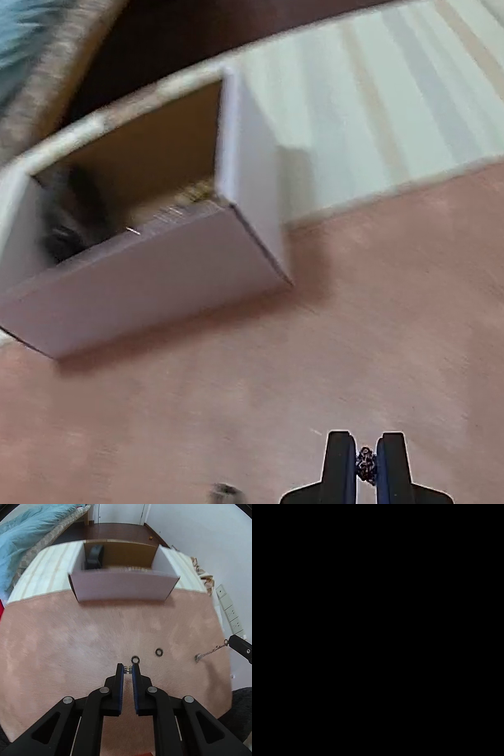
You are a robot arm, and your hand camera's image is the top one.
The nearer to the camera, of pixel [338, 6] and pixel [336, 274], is pixel [336, 274].
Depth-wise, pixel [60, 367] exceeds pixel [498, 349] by 12.3cm.
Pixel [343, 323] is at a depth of 24.4cm.
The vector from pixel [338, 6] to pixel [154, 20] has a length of 94.8cm.
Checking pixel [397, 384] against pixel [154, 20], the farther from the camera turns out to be pixel [154, 20].
